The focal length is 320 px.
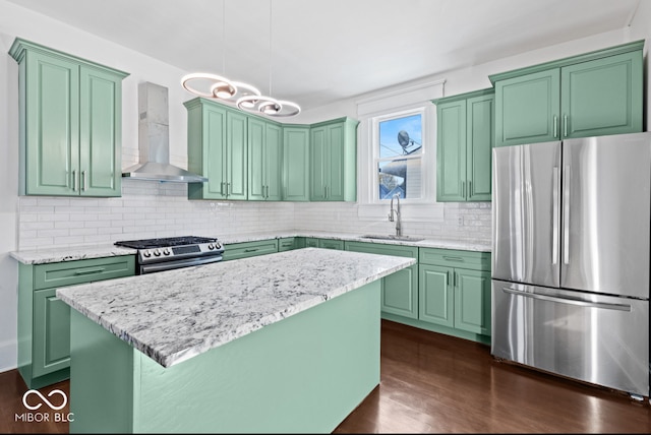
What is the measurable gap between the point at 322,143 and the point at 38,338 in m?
3.46

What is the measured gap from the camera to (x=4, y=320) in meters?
2.52

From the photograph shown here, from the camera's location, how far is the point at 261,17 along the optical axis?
267cm

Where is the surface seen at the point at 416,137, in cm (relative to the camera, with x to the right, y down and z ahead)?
(113, -99, 396)

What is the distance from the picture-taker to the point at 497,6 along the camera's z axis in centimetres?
247

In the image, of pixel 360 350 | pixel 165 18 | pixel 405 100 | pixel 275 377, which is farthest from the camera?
pixel 405 100

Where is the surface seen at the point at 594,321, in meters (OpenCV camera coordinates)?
(1.84, 0.71, 2.19)

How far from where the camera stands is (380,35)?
291 cm

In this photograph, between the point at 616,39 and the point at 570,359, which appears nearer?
the point at 570,359

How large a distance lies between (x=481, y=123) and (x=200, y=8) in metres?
2.70

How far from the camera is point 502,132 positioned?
2783mm

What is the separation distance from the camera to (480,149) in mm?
3145

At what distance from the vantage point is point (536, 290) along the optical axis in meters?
2.44

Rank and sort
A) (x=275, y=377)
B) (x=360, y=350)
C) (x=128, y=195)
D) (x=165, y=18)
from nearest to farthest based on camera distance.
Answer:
(x=275, y=377) < (x=360, y=350) < (x=165, y=18) < (x=128, y=195)

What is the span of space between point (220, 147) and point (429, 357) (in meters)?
3.04

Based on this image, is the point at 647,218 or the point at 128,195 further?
the point at 128,195

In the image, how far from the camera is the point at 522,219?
8.18ft

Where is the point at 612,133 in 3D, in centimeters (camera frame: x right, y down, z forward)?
(210, -61, 234)

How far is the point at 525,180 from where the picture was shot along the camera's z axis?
2.48 meters

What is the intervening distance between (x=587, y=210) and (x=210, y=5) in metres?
3.18

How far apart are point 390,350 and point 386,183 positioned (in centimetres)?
214

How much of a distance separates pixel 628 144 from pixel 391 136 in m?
2.44

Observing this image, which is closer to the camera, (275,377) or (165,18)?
(275,377)
